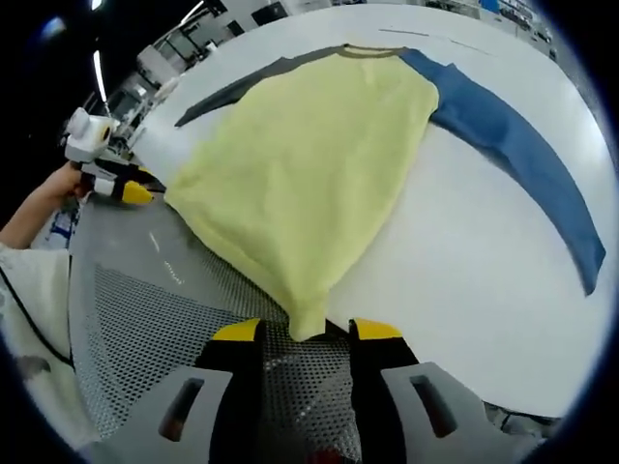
Question: depth of the white table at (464,281)
Answer: 4.4 in

Question: Estimate the distance from the camera to the point at (270,149).
Answer: 8.8 in

Question: distance from camera to the point at (345,136)?
Answer: 7.4 in

Question: Check if the point at (415,268) is closer to camera than the point at (155,94). Yes or no?
Answer: Yes

